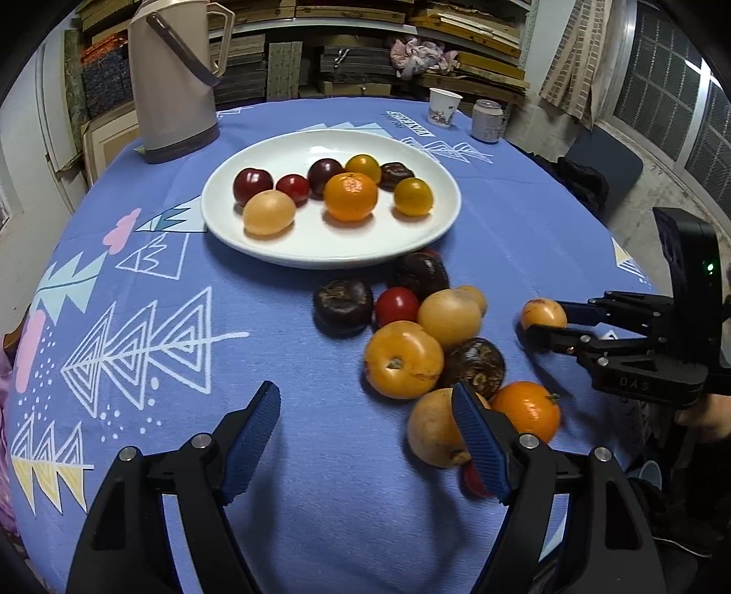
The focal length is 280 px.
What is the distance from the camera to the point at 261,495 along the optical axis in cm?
12.0

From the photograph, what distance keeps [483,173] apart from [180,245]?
0.421 meters

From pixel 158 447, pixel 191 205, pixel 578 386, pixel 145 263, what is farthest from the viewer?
pixel 191 205

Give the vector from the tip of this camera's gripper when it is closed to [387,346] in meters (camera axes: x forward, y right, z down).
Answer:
(0.017, 0.011, -0.016)

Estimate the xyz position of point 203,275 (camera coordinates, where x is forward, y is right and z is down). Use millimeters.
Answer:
(205, -135, -30)

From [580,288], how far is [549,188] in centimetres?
25.9

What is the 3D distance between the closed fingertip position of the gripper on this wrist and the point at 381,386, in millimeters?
19

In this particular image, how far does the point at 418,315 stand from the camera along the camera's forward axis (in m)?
0.169

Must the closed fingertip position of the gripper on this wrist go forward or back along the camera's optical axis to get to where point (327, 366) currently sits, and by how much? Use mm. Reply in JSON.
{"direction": "forward", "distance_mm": 41}

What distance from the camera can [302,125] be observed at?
16.77 inches

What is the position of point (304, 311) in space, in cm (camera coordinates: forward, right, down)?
(19.4, -4.4, 0.0)

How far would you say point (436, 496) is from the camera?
0.422 feet

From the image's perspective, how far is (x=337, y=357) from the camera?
17.7cm

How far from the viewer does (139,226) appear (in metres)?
0.238

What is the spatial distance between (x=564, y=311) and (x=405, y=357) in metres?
0.141

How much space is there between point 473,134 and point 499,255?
415 mm

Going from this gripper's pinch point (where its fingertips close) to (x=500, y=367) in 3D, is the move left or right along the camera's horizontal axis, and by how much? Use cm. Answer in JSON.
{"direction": "right", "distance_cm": 7.8}

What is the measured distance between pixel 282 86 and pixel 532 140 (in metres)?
1.492

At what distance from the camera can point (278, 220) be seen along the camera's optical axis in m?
0.214

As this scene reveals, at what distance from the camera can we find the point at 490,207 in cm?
31.1

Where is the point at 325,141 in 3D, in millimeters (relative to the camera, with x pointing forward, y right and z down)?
(321, -54, -224)

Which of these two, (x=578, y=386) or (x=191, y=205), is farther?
(x=191, y=205)

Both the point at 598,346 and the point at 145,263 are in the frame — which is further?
the point at 145,263

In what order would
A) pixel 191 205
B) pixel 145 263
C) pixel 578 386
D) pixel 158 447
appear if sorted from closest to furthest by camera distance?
pixel 158 447
pixel 578 386
pixel 145 263
pixel 191 205

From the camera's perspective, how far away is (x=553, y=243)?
0.288 m

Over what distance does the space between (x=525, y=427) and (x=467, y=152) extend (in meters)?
0.466
